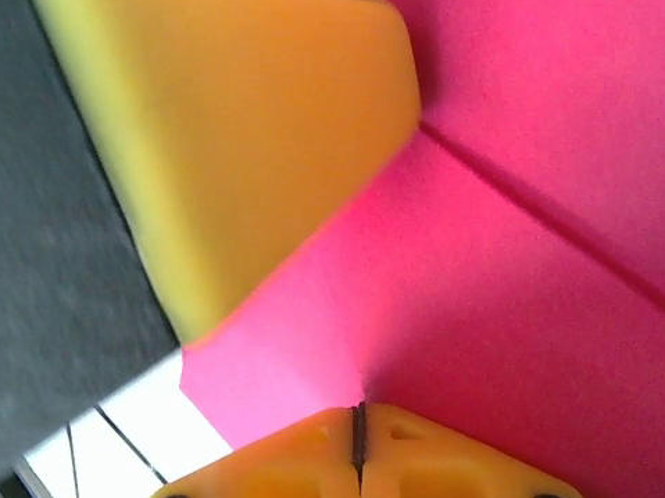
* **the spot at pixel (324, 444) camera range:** 77 millimeters.
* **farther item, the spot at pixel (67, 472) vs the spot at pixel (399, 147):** The spot at pixel (67, 472).
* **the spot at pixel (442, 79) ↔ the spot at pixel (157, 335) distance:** 45 millimeters.
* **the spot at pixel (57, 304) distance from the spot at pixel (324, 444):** 43 millimeters.
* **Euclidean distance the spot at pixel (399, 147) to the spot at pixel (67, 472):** 236 millimeters.
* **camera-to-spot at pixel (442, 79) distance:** 68 millimeters.
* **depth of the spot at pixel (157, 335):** 51 millimeters.
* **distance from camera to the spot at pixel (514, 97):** 62 millimeters.
